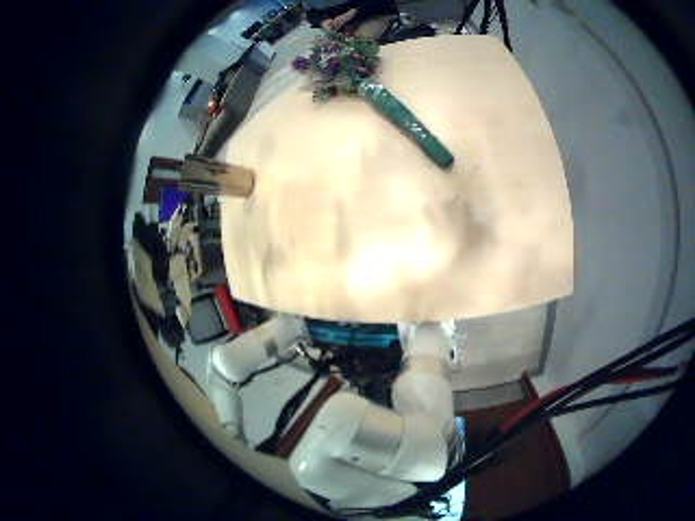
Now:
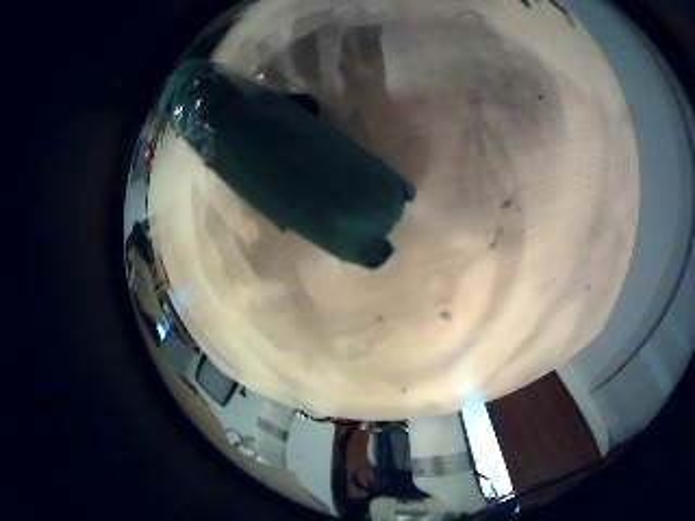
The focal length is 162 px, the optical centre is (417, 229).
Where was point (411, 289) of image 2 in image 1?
[450, 184]
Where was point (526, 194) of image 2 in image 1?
[480, 167]
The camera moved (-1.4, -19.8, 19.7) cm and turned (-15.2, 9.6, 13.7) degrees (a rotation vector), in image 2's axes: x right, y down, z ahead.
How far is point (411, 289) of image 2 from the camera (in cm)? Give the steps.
Match in image 1: (450, 184)
Lens distortion: small
Without the rotation = (450, 184) rotated by (15.2, -9.6, -13.7) degrees = (407, 130)
Disparity in y = 130 − 289 = -159 px
Pixels from centre = 130 − 229 = -99 px
Depth = (focal length × move down − pixels from centre × move ahead) ÷ disparity = (162 × (-19.8) − (-99) × 19.7) ÷ (-159) = (-3207.6 − (-1950.3)) ÷ (-159) = -1257.3 ÷ (-159) = 7.9 cm
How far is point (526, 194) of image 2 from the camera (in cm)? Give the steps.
Match in image 1: (480, 167)
Lens distortion: too large to triangulate
Depth ≈ 6.5 cm
